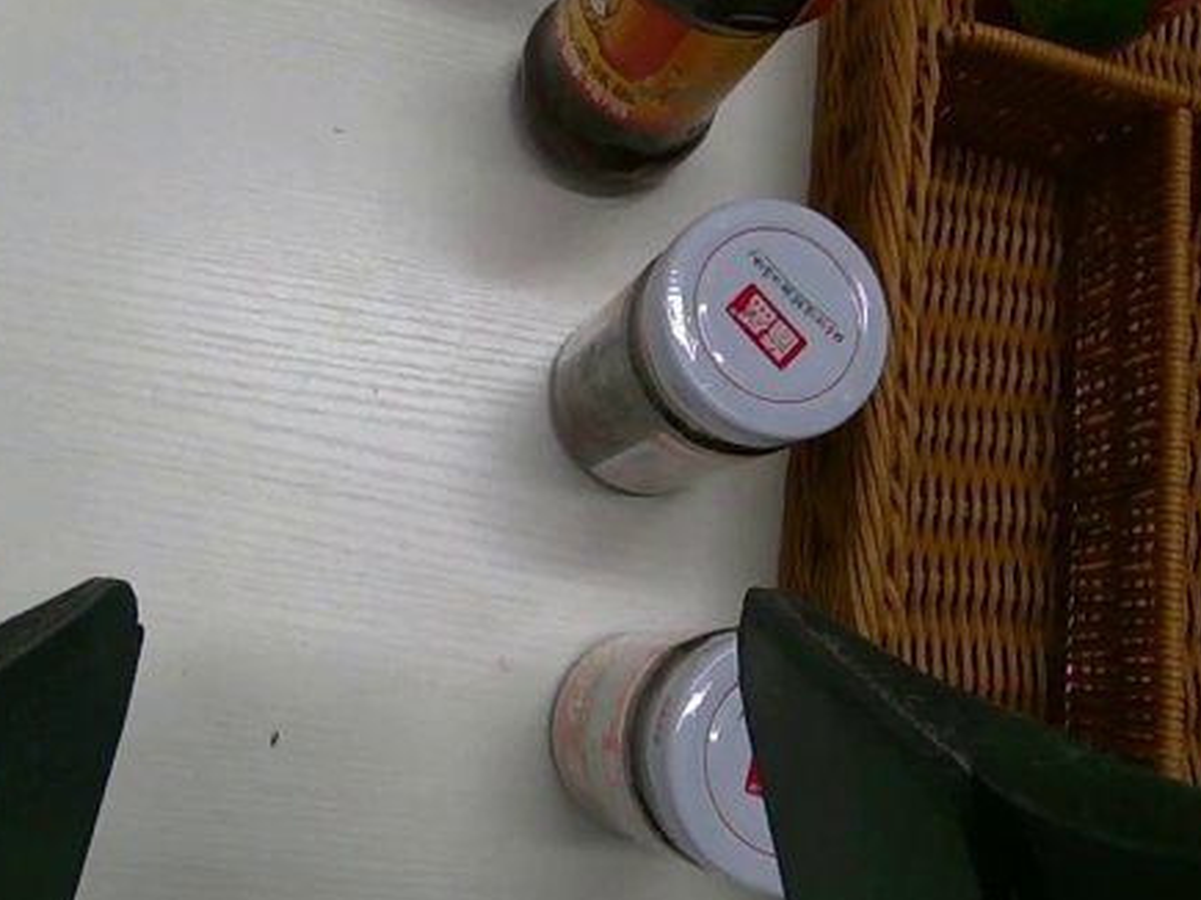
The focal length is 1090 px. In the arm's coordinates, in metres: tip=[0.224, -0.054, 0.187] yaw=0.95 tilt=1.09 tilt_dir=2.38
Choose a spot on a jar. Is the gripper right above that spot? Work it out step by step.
Jar: pixel (741, 351)
Where the gripper would land: (306, 652)
Error right in the image ≈ 0.091 m
Error up in the image ≈ 0.069 m
Image right, in the arm's axes = (cos(yaw), sin(yaw)) = (cos(0.95), sin(0.95)) = (0.582, 0.813)
Image up, in the arm's axes = (-sin(yaw), cos(yaw)) = (-0.813, 0.582)
Move = error right * image right + error up * image up = 0.091 * (0.582, 0.813) + 0.069 * (-0.813, 0.582) = (-0.003, 0.114) m
Target = tip + move = (0.224, -0.054) + (-0.003, 0.114) = (0.221, 0.060) m
Length of the move = sqrt((-0.003)^2 + 0.114^2) = 0.114 m
Lined up (within 0.02 m)? 0.114 >= 0.02, so no
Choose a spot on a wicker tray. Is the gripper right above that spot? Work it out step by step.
Wicker tray: pixel (1094, 506)
Where the gripper would land: (306, 652)
Error right in the image ≈ 0.253 m
Error up in the image ≈ 0.049 m
Image right, in the arm's axes = (cos(yaw), sin(yaw)) = (cos(0.95), sin(0.95)) = (0.582, 0.813)
Image up, in the arm's axes = (-sin(yaw), cos(yaw)) = (-0.813, 0.582)
Move = error right * image right + error up * image up = 0.253 * (0.582, 0.813) + 0.049 * (-0.813, 0.582) = (0.107, 0.234) m
Target = tip + move = (0.224, -0.054) + (0.107, 0.234) = (0.331, 0.180) m
Length of the move = sqrt(0.107^2 + 0.234^2) = 0.257 m
Lined up (within 0.02 m)? 0.257 >= 0.02, so no
